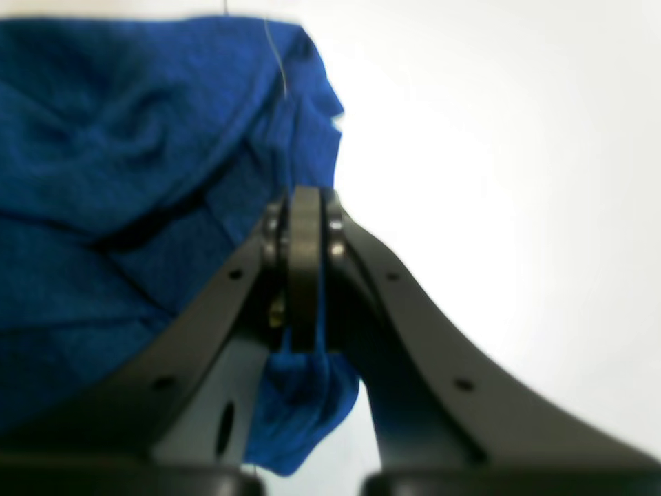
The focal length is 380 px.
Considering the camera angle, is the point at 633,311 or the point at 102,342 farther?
the point at 633,311

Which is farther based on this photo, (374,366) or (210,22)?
(210,22)

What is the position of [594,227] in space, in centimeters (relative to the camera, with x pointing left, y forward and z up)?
(-12.0, 17.7, 0.9)

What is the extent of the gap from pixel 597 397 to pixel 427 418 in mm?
176

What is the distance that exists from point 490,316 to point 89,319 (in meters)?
0.17

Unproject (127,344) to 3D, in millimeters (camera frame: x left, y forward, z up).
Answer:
(74, 134, -35)

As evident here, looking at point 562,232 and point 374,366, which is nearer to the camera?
point 374,366

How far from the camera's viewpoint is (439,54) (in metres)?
0.16

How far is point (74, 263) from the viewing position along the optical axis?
135 millimetres

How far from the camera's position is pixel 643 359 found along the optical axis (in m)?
0.19

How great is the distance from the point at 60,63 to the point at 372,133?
0.397ft

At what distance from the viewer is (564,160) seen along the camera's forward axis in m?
0.17

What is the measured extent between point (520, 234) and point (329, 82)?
4.21 inches

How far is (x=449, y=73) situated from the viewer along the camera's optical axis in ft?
0.53

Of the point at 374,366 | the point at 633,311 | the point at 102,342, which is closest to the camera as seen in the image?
the point at 374,366

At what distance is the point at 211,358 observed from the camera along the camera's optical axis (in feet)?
0.20

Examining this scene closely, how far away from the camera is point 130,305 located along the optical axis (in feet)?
0.45

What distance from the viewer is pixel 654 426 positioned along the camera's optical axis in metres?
0.19

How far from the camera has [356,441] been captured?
0.561 ft

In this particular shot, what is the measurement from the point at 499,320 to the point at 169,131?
161mm

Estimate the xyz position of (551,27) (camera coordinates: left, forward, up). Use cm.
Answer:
(-9.5, 16.6, 9.5)

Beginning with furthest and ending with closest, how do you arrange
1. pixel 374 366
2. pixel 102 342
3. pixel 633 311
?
pixel 633 311 → pixel 102 342 → pixel 374 366

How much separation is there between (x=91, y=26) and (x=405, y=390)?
0.16 m
